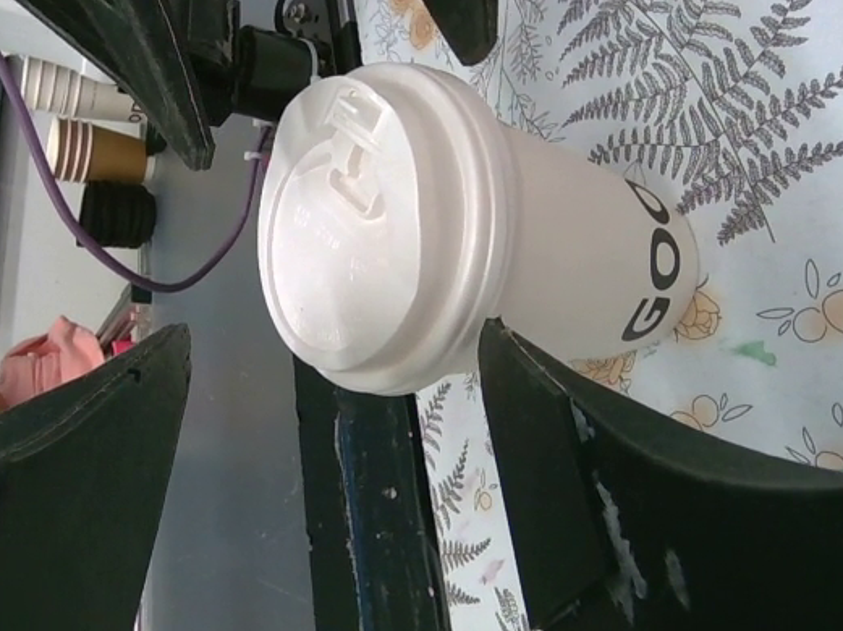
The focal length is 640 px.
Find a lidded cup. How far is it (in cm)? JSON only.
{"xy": [470, 249], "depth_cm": 14.4}
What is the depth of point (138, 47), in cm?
14.0
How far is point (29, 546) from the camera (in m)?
0.074
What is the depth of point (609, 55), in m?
0.254
